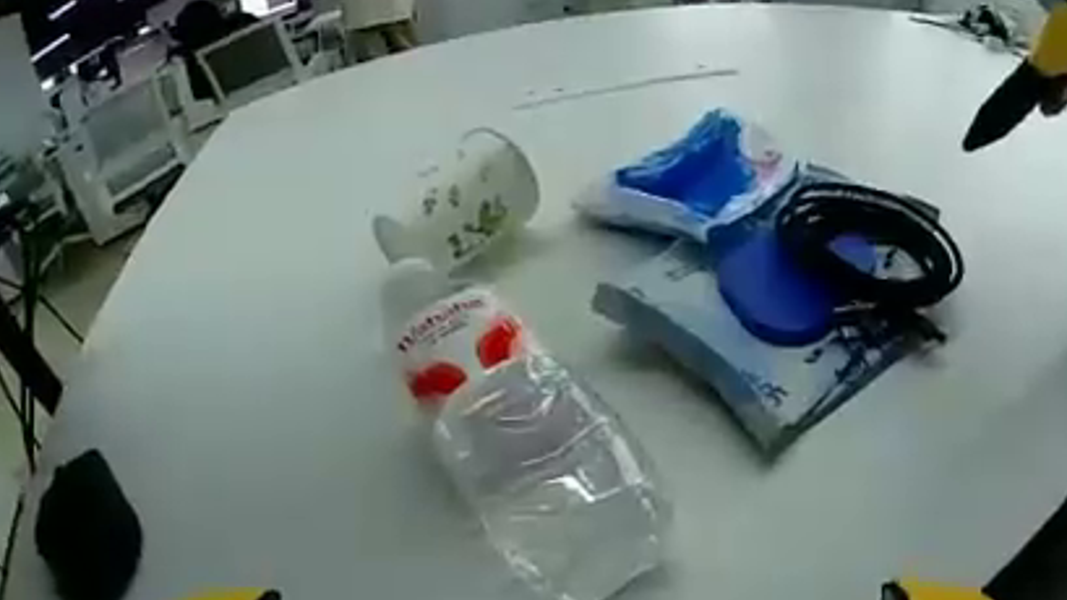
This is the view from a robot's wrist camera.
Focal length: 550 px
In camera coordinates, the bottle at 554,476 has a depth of 16.3 cm.
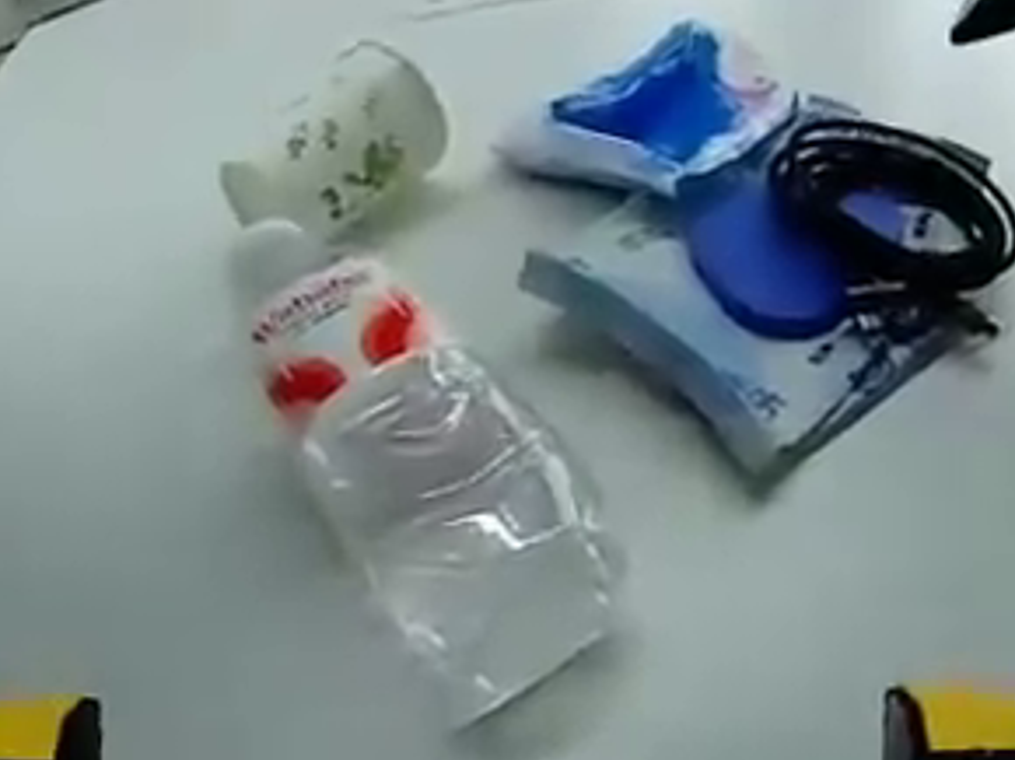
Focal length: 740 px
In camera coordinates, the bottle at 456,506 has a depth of 16.1 cm.
